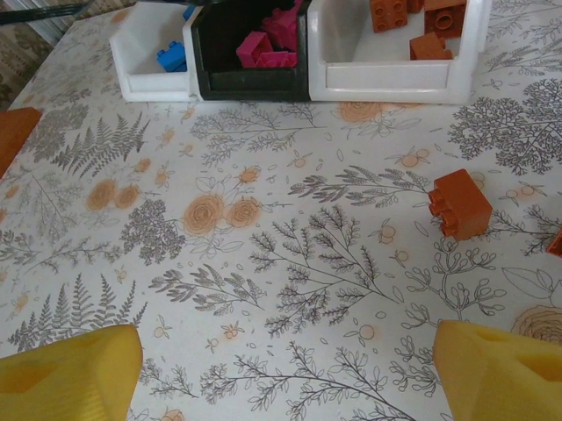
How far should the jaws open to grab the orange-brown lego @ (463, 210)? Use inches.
Somewhere near 1 inch.
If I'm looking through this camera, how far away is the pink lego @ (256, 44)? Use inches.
Close to 14 inches.
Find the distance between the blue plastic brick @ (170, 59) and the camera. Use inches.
I'd say 15 inches.
